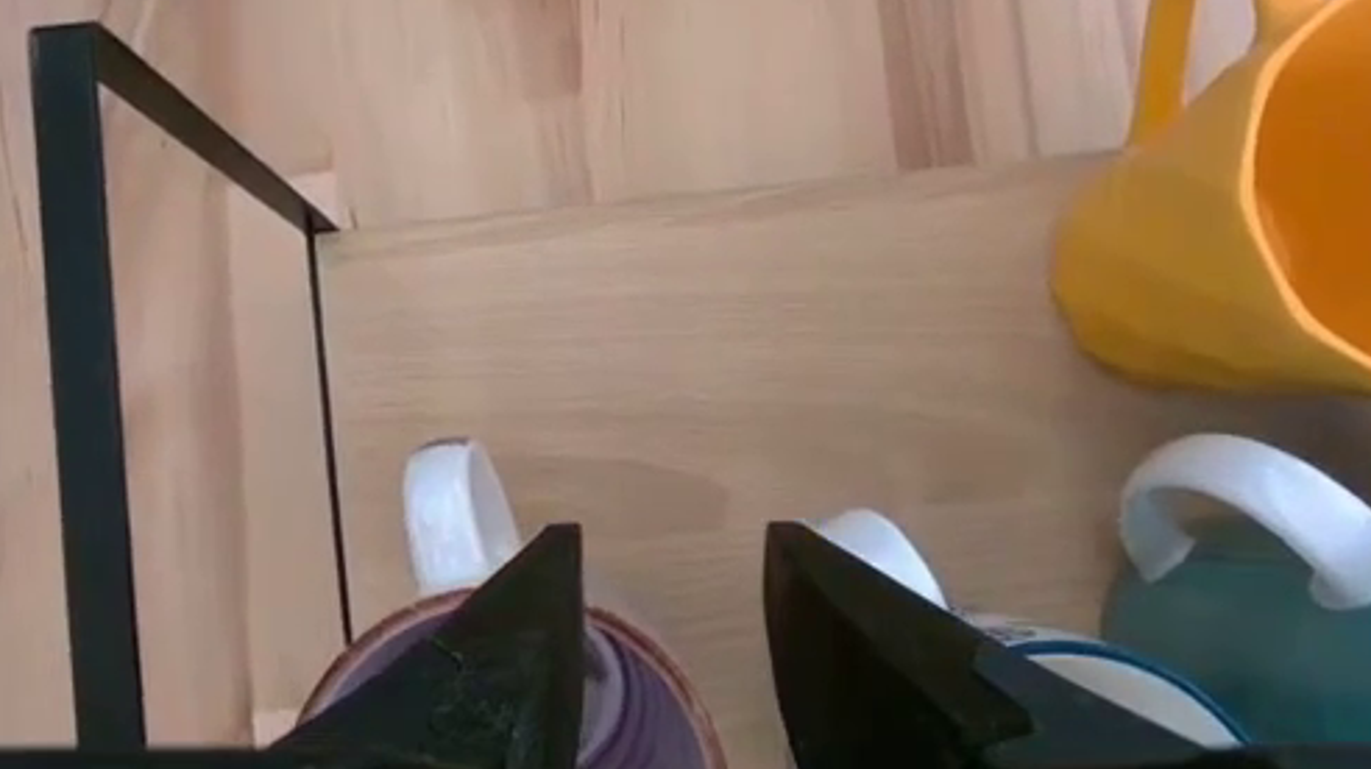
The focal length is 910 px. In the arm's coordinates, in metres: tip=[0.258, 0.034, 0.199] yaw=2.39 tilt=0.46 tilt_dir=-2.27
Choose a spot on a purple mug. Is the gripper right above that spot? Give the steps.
Purple mug: pixel (622, 748)
Where the gripper would land: (646, 518)
Gap right in the picture ≈ -0.007 m
Gap up in the picture ≈ -0.044 m
Picture right, in the arm's axes = (cos(yaw), sin(yaw)) = (cos(2.39), sin(2.39)) = (-0.731, 0.683)
Picture up, in the arm's axes = (-sin(yaw), cos(yaw)) = (-0.683, -0.731)
Move = gap right × picture right + gap up × picture up = -0.007 × (-0.731, 0.683) + (-0.044) × (-0.683, -0.731) = (0.035, 0.027) m
New position = tip + move = (0.258, 0.034) + (0.035, 0.027) = (0.293, 0.061) m
Length of the move = √(0.035² + 0.027²) = 0.044 m
Lined up (within 0.02 m)? 0.044 ≥ 0.02, so no
